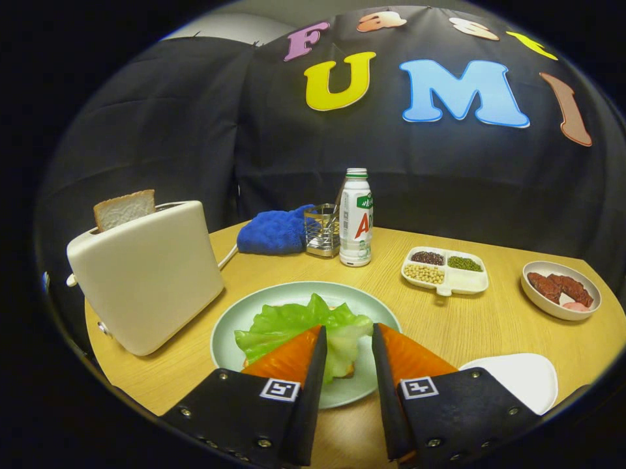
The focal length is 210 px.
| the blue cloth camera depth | 45.5 centimeters. |
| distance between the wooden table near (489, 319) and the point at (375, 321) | 16.8 centimeters. |
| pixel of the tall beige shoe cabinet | Tall beige shoe cabinet not visible. |
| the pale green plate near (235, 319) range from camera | 21.8 centimeters. |
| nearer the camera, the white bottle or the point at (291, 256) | The white bottle. |
